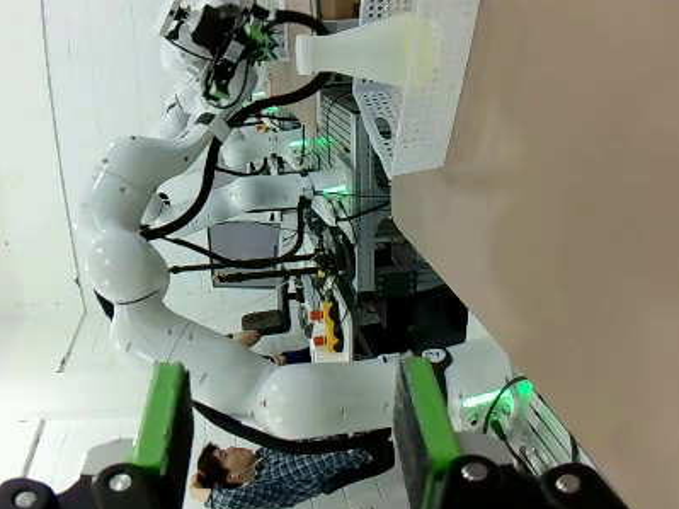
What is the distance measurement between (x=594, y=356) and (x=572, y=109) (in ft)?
0.676

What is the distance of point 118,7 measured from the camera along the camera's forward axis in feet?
12.501

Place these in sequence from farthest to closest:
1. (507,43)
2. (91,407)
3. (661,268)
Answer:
(91,407) → (507,43) → (661,268)

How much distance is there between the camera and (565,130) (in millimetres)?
499

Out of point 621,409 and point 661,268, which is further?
point 621,409

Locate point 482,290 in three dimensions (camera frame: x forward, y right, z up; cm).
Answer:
(70.6, 16.7, -4.2)

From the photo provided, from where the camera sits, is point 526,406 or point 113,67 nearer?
point 526,406

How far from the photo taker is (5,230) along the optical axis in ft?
13.434

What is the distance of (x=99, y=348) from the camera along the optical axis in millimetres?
4159

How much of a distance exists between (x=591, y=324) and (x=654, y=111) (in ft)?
0.621

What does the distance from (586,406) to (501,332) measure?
6.93 inches

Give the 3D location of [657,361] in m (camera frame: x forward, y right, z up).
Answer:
(0.405, 0.233, -0.079)

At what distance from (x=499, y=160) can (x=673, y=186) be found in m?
0.267

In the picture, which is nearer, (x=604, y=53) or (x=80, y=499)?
(x=80, y=499)

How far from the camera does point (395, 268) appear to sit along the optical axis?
212.6cm

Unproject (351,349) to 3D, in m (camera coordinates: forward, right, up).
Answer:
(2.036, 0.043, -0.317)

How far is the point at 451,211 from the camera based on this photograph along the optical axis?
781mm

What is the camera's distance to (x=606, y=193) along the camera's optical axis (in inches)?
17.80

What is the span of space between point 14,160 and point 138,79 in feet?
3.567

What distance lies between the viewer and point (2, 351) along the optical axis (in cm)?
402.1

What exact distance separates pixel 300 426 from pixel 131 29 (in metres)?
3.812

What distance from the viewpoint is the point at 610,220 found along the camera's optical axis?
45.4cm

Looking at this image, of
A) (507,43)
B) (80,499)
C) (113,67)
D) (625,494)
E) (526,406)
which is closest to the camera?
(80,499)
